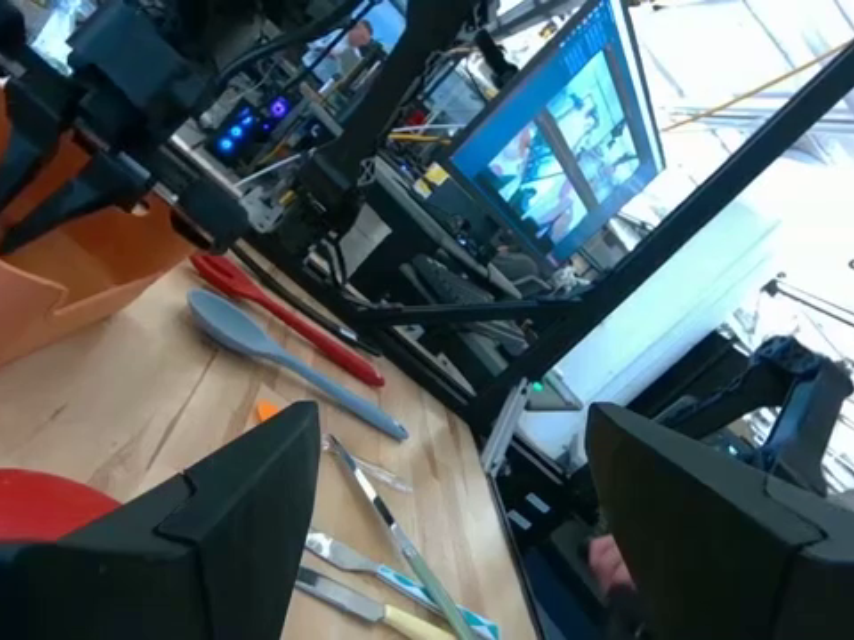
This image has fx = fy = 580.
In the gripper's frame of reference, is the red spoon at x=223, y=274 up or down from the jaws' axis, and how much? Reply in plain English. The gripper should go 5.3 cm down.
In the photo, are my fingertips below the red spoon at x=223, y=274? Yes.
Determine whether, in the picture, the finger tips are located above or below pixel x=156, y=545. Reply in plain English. In the picture, the finger tips are above pixel x=156, y=545.
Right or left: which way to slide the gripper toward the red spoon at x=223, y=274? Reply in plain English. Easy: left.
